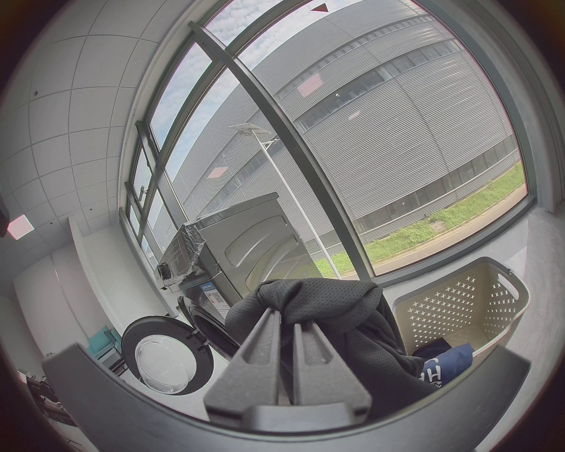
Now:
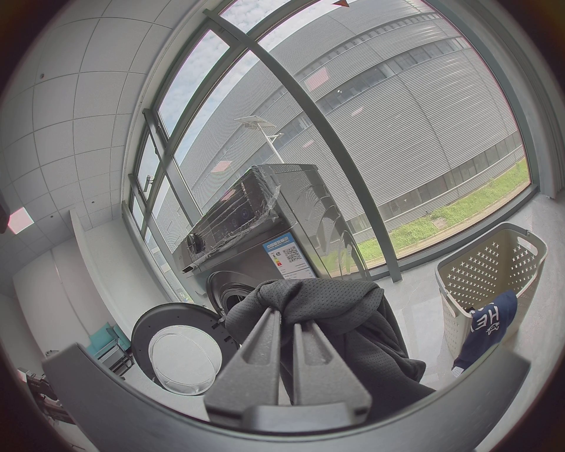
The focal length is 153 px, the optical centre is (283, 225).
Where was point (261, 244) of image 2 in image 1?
[198, 285]
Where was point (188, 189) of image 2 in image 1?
[180, 201]
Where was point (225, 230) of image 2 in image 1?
[176, 269]
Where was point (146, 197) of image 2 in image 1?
[142, 206]
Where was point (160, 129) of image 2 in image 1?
[152, 141]
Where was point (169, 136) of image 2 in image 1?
[159, 148]
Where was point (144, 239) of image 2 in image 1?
[140, 245]
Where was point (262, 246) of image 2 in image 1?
[199, 286]
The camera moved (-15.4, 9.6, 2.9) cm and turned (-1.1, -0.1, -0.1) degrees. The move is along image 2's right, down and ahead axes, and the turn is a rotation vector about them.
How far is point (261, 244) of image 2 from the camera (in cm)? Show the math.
Same point in image 1: (198, 285)
Lens distortion: too large to triangulate
Depth ≈ 28.6 cm
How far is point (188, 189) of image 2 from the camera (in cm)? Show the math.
Same point in image 1: (180, 201)
Lens distortion: too large to triangulate
Depth ≈ 152.7 cm
